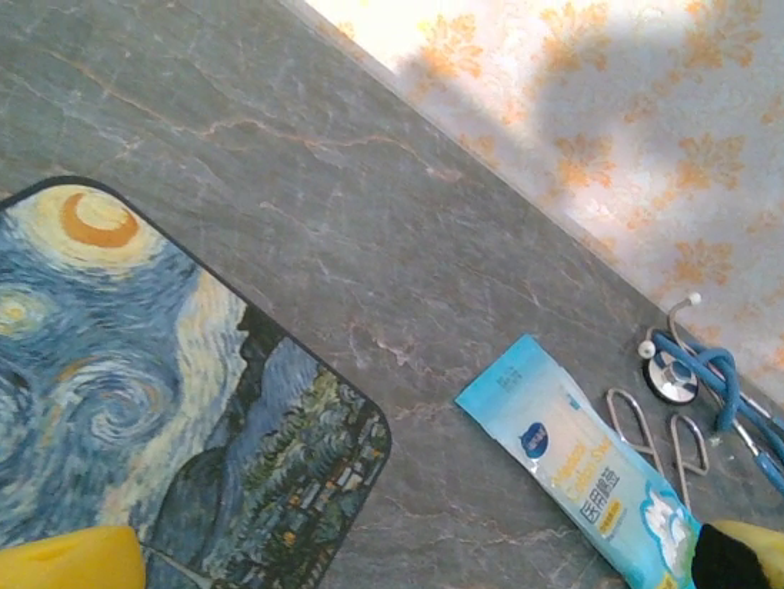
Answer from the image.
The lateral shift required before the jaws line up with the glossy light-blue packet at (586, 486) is 9.5 cm to the right.
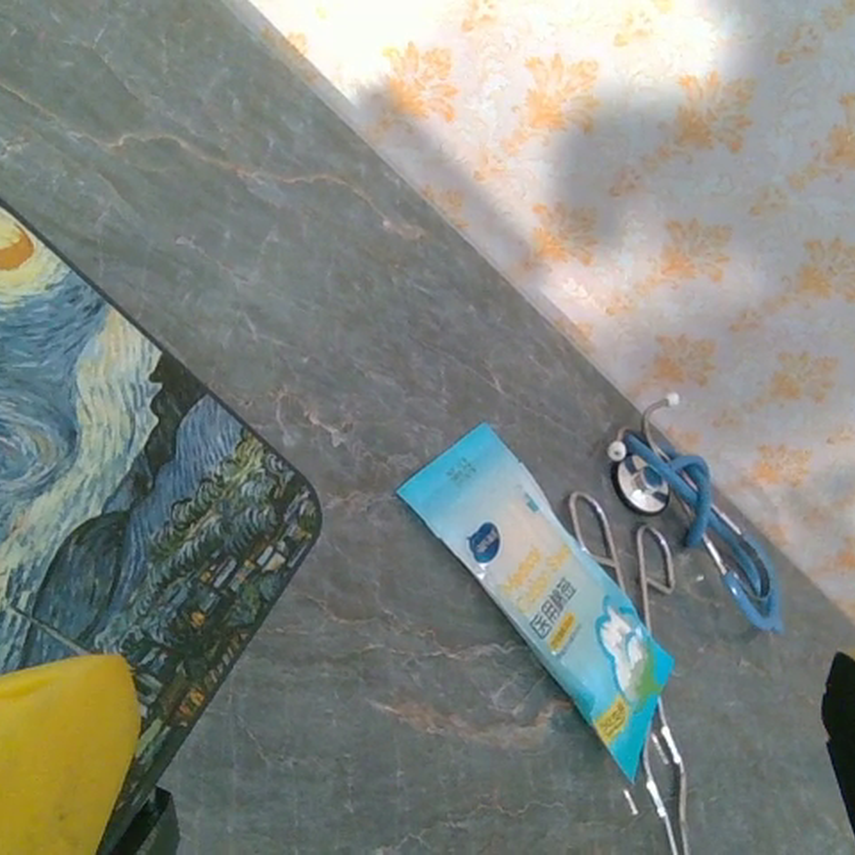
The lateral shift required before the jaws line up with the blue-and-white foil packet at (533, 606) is 2.8 cm to the right.
